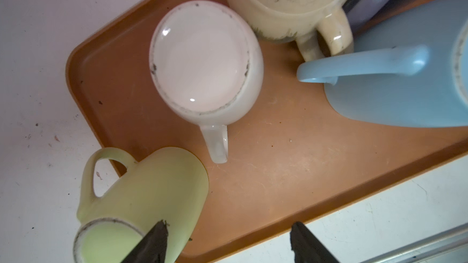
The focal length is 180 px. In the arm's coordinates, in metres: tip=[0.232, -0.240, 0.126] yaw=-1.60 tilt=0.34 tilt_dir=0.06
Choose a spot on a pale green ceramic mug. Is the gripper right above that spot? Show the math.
Pale green ceramic mug: at (148, 193)
Where the gripper would land: (231, 164)
Offset right in the picture ≈ -0.058 m
Offset up in the picture ≈ 0.005 m (as if seen from straight overhead; perspective puts the point's pixel below the landing spot)
Picture right, in the arm's axes = (cos(yaw), sin(yaw)) = (cos(-1.60), sin(-1.60)) = (-0.029, -1.000)
Picture up, in the arm's axes = (-sin(yaw), cos(yaw)) = (1.000, -0.029)
Move = offset right · picture right + offset up · picture up = -0.058 · (-0.029, -1.000) + 0.005 · (1.000, -0.029) = (0.007, 0.058) m
New position = tip + move = (0.232, -0.240) + (0.007, 0.058) = (0.239, -0.182) m
Length of the move = √(0.007² + 0.058²) = 0.058 m
Lined up (within 0.02 m)? 0.058 ≥ 0.02, so no
